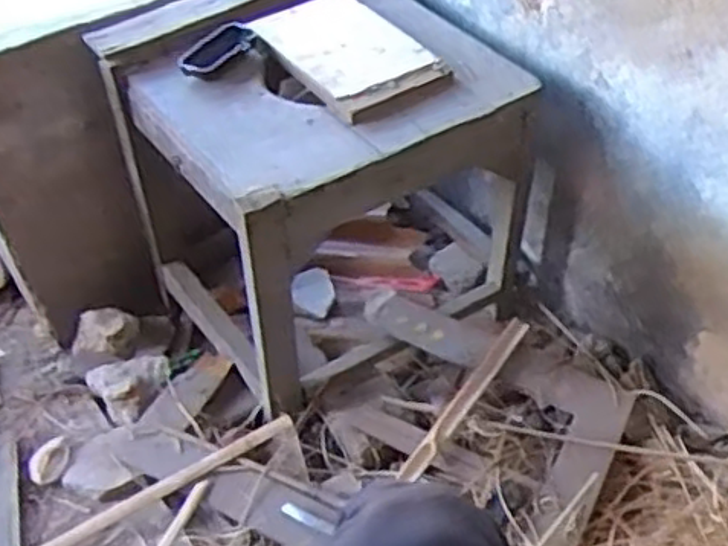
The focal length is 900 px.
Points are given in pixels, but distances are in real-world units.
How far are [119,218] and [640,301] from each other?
2.535 ft

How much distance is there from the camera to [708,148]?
0.996 metres

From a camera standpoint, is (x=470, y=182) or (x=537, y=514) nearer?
(x=537, y=514)

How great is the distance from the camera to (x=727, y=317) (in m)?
1.110

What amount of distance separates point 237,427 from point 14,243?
1.507ft

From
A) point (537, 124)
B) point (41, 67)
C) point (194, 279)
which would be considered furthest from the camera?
point (194, 279)

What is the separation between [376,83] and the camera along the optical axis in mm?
1108

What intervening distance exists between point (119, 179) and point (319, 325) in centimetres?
36.6

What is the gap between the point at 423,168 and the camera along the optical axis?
3.328 ft

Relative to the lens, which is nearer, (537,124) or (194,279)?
(537,124)

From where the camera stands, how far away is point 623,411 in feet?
3.928

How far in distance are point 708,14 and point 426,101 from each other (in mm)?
337

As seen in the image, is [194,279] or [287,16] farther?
[194,279]

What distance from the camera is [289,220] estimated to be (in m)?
1.004

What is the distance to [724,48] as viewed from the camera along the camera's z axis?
915mm

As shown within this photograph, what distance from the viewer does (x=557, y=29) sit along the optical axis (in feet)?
3.610

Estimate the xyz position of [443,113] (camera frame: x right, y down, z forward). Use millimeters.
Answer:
(95, -190, 1063)

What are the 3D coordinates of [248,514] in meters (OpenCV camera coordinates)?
(-0.143, 0.300, 1.142)

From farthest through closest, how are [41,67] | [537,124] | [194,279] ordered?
[194,279] > [41,67] > [537,124]

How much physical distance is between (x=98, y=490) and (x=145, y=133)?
461 millimetres

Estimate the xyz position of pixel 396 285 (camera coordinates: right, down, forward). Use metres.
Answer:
(0.053, 0.021, 1.466)

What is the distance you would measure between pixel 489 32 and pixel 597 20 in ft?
0.614

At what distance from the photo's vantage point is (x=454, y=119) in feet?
3.456
